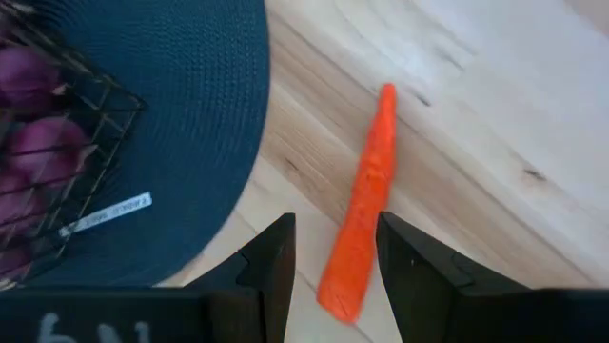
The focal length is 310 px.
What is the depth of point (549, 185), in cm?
17.1
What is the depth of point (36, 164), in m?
0.193
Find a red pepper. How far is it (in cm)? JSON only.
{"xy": [370, 204], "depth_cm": 17.7}
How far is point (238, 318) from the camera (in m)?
0.045
